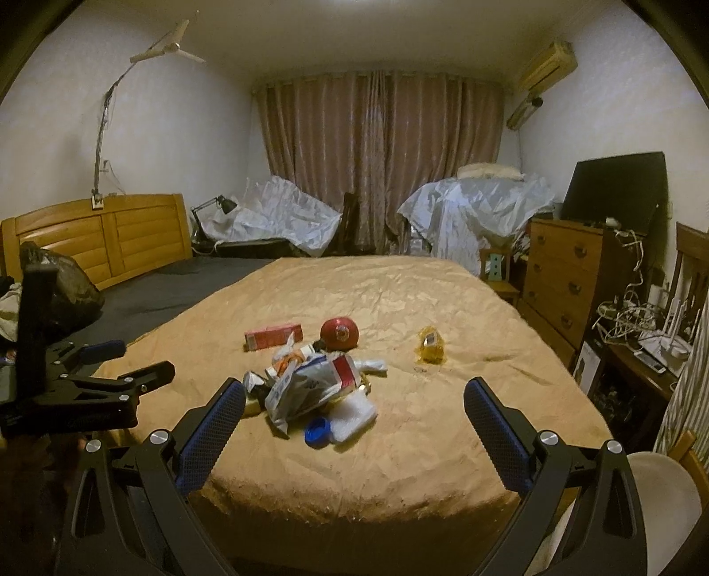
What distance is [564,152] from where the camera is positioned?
4.711 ft

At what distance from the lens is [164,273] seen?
4.351 feet

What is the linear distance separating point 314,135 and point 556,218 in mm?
2364

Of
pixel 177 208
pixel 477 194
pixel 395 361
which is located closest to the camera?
pixel 395 361

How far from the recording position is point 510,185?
1.90 metres

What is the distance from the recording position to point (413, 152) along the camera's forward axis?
7.875 ft

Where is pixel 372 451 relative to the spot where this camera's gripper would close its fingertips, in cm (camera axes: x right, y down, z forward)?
(1.9, 14.4, 16.4)

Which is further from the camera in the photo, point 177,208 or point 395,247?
point 395,247

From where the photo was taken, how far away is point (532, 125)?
71.69 inches

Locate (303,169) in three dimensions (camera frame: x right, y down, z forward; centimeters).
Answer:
(-54.2, -138.3, 258.5)

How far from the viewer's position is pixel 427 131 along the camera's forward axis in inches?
90.98

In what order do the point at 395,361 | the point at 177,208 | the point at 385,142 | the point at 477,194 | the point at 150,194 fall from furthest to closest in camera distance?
1. the point at 385,142
2. the point at 477,194
3. the point at 177,208
4. the point at 150,194
5. the point at 395,361

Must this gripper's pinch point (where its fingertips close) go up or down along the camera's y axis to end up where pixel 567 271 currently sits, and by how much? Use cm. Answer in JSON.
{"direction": "up", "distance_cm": 20.0}

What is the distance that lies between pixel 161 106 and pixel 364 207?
6.878 feet

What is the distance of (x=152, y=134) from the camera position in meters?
1.20

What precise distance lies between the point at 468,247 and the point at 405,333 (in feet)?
5.23

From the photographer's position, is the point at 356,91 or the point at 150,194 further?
the point at 356,91

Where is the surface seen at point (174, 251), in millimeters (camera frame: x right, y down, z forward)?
(-1285, -363, 1612)

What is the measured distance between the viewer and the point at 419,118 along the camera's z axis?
2265 millimetres

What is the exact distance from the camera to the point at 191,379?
17.74 inches

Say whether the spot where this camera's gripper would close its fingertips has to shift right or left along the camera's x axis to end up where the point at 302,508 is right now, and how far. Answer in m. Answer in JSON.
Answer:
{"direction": "left", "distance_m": 0.057}

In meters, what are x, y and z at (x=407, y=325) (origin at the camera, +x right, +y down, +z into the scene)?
(0.134, 0.061, 0.684)

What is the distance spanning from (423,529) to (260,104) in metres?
3.45

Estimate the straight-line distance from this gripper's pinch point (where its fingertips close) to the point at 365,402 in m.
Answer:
0.24

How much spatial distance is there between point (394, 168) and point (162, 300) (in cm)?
235.8

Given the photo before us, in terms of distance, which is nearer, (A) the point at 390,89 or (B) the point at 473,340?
(B) the point at 473,340

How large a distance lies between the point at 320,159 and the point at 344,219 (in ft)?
2.56
